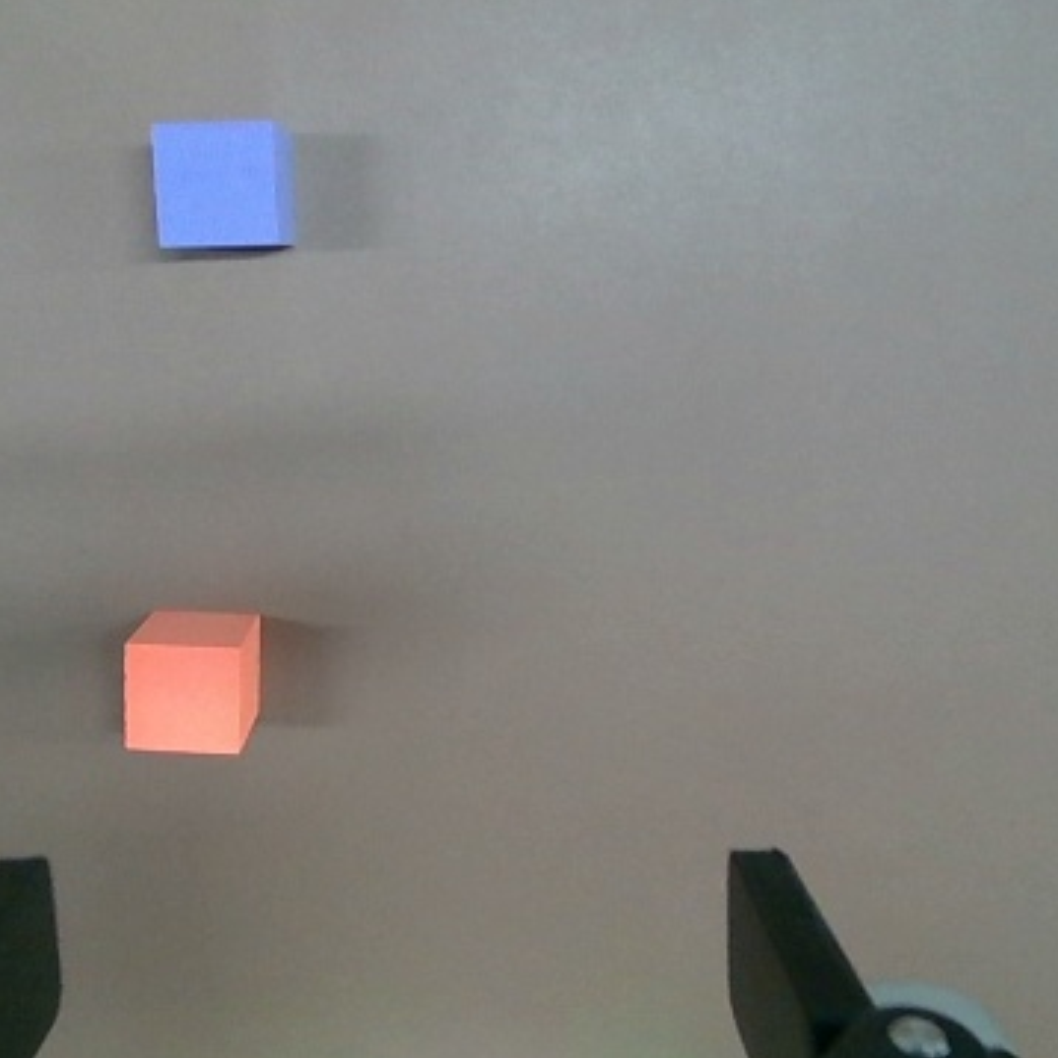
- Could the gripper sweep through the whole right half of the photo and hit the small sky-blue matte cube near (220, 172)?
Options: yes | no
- no
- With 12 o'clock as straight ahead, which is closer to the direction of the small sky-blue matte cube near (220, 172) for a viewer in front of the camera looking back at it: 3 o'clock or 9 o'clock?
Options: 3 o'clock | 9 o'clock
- 3 o'clock
